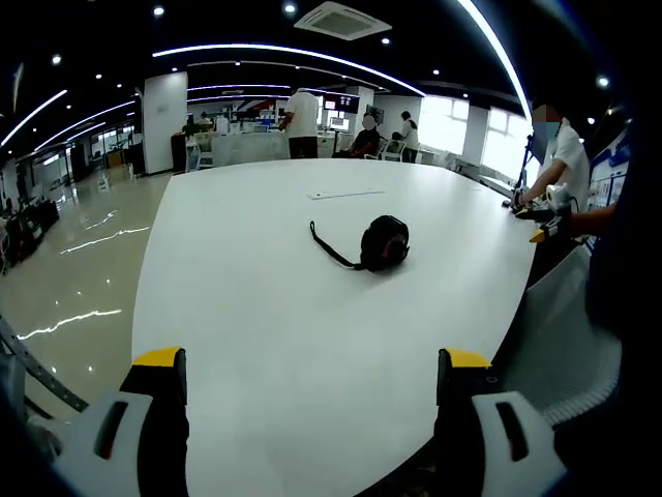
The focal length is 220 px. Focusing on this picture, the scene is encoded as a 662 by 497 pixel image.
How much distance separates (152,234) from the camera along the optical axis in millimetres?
387

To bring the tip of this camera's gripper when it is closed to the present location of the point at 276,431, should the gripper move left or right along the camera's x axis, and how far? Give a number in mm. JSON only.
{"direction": "left", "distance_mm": 43}

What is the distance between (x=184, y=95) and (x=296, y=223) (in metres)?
5.746

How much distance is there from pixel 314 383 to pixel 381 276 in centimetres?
20.7

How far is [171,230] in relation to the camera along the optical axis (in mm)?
408

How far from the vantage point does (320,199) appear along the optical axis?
616mm

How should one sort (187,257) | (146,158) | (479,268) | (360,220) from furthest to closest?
1. (146,158)
2. (360,220)
3. (479,268)
4. (187,257)

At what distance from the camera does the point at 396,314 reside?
27.5 cm

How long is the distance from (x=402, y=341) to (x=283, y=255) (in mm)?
234

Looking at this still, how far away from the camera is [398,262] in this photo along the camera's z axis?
37.3cm

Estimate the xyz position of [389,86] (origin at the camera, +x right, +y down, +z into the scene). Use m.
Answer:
(2.027, -5.007, 4.883)

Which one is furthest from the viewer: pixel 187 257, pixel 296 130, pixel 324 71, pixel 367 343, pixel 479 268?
pixel 324 71

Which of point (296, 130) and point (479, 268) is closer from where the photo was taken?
point (479, 268)

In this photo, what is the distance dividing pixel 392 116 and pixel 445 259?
7.316 meters

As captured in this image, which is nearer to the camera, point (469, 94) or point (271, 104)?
point (469, 94)

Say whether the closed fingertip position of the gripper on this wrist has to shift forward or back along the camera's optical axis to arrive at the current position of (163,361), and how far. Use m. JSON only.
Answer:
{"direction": "back", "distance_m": 0.041}

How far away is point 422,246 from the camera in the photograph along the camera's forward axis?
0.439 meters

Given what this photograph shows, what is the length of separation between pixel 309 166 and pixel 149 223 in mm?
2368

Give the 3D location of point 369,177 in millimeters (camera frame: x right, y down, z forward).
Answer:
(217, -344, 928)

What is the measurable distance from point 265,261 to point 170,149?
5.534 metres

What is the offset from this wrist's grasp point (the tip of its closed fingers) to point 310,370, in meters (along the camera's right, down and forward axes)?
(-0.015, 0.061, 0.086)

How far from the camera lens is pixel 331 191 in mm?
696

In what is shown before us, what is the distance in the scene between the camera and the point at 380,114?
13.332ft

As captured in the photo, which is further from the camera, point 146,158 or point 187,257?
point 146,158

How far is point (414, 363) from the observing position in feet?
0.692

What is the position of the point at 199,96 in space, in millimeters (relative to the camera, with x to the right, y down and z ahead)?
(-3453, -4410, 4210)

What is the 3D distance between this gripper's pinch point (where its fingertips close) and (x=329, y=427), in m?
0.104
